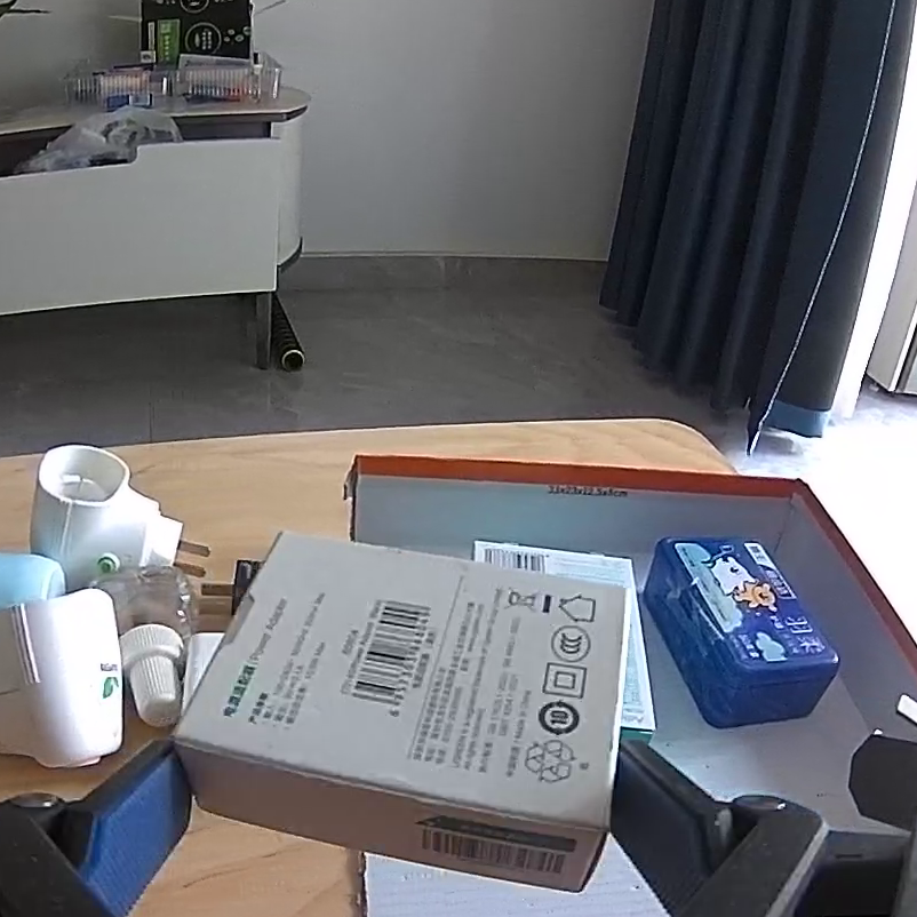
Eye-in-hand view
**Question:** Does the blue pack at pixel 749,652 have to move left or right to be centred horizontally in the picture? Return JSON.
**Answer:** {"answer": "left"}

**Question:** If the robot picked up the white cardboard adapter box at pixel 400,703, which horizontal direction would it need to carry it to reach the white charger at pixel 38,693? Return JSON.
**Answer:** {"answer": "left"}

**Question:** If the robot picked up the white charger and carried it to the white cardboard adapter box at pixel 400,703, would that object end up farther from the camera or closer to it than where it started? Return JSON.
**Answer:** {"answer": "closer"}

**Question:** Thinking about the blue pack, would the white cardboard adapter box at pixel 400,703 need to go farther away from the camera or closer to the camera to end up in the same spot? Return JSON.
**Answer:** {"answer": "farther"}

